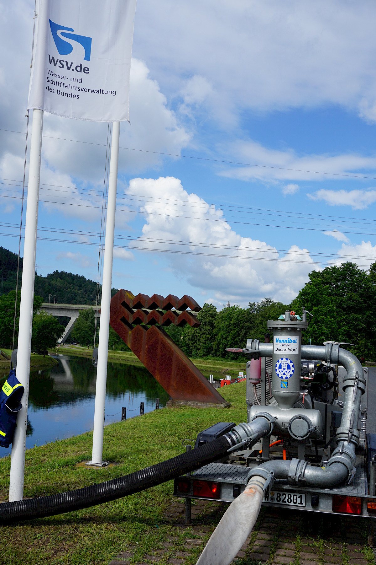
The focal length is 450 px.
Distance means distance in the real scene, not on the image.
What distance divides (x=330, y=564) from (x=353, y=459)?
108cm

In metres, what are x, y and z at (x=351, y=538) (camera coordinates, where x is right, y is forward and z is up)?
(1.94, 5.34, -3.03)

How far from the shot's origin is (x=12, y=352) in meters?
6.10

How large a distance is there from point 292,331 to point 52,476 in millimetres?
4388

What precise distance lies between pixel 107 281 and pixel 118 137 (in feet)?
8.57

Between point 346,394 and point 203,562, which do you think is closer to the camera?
point 203,562

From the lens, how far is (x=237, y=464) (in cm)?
691

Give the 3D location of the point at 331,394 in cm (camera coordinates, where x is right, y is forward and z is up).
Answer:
(242, 761, -188)

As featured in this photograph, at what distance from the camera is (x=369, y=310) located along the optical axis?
6044 centimetres

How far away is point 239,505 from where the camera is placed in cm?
421

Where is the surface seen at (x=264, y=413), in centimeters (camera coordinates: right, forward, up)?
(96, 565, -163)

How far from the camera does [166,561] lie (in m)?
4.48

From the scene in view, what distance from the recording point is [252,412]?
19.0ft

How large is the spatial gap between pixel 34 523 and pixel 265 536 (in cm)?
270

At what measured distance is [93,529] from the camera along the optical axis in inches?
203

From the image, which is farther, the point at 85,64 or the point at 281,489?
the point at 85,64

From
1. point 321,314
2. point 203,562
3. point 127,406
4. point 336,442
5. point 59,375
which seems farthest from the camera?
point 321,314

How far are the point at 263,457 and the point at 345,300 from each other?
189ft

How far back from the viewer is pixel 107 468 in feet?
24.9

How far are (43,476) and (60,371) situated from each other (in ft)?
128

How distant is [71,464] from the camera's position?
7867 mm

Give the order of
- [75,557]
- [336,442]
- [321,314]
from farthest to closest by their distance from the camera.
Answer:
[321,314] → [336,442] → [75,557]

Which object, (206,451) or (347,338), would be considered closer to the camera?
(206,451)
